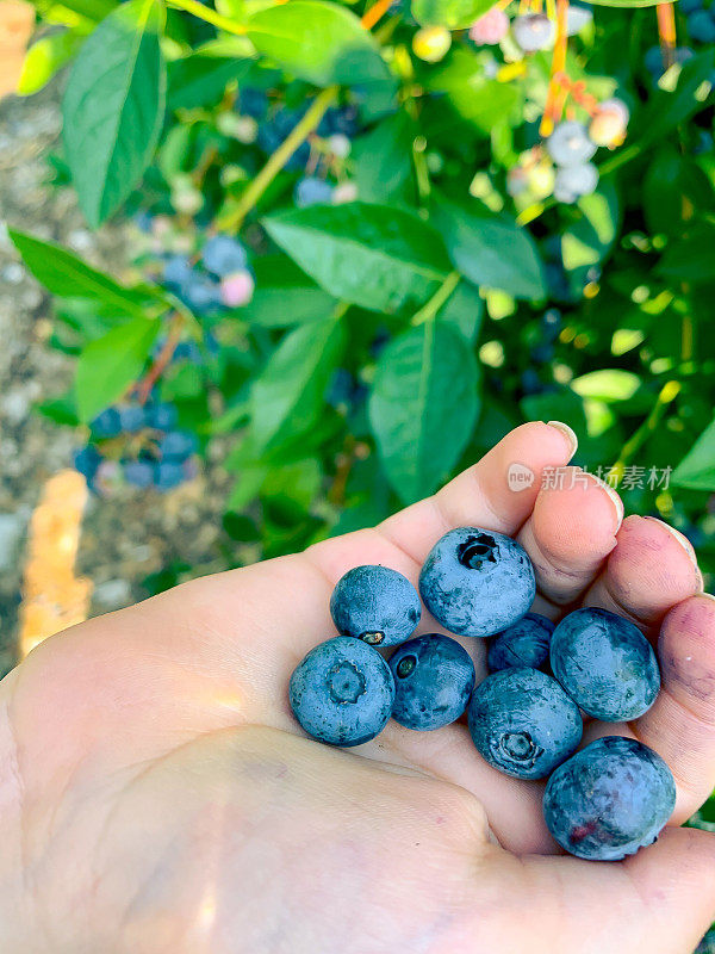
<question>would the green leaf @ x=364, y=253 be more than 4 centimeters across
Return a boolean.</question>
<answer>false</answer>
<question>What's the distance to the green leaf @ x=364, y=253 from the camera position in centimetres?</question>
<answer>31 centimeters</answer>
